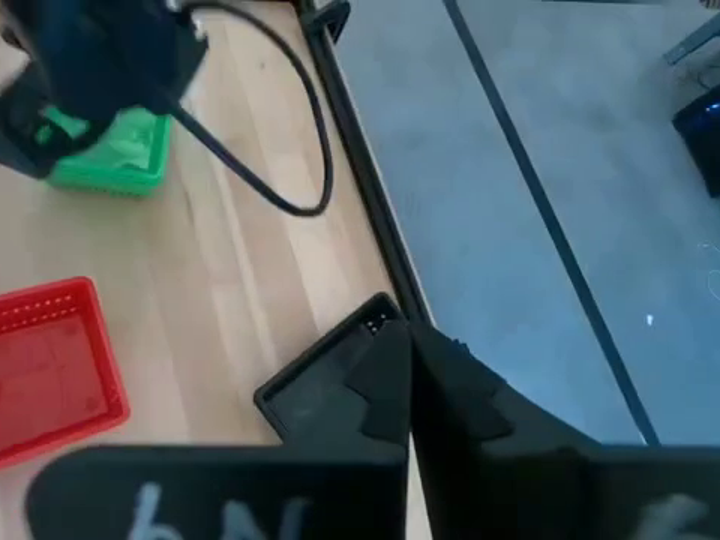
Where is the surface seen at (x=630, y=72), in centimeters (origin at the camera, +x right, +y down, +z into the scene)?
(135.6, -98.8, 246.4)

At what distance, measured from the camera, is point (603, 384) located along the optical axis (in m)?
1.749

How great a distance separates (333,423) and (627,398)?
79.12 inches

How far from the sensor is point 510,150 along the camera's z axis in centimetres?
195.6

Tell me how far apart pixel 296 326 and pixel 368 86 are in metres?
1.492

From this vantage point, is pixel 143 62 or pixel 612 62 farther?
pixel 612 62

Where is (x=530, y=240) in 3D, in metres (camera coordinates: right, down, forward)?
(0.633, -0.109, 1.835)

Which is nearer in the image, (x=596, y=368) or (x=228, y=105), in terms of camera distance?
(x=228, y=105)

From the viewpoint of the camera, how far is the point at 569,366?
1.714 m

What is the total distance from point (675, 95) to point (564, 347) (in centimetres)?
170.6

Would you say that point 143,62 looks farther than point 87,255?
No

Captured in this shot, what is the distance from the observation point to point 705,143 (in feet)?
7.790

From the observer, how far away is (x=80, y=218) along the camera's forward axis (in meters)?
0.437

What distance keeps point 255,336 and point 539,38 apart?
2333 millimetres

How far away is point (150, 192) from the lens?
47.0cm

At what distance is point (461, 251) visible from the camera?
66.84 inches

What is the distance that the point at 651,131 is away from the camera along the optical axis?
236.8 centimetres

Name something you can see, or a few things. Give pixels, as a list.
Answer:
- black basket (330, 381)
